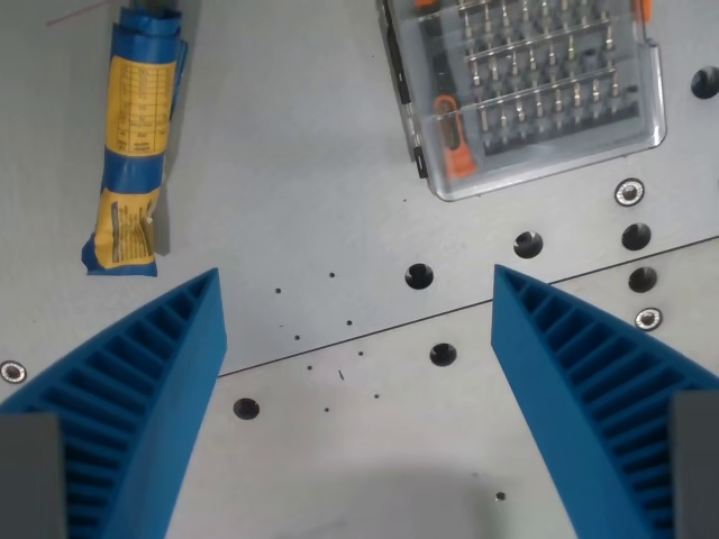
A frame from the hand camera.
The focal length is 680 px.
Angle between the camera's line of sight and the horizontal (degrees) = 65
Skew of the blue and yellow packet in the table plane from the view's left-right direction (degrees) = 77
